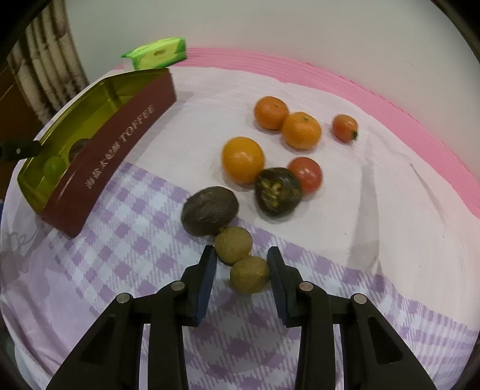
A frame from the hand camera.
**Question:** With image rows numbered from the top starting at zero, is the row number of the dark wrinkled fruit at [277, 187] larger than that of the green tissue pack?
**Answer:** yes

**Question:** In a mirror-image copy of this picture, where would the green tissue pack be relative to the dark wrinkled fruit at [277, 187]: left or right?
**Answer:** right

**Question:** Sweeping your eyes across from the left edge, would the green tissue pack be seen before or after the midpoint?
**Answer:** before

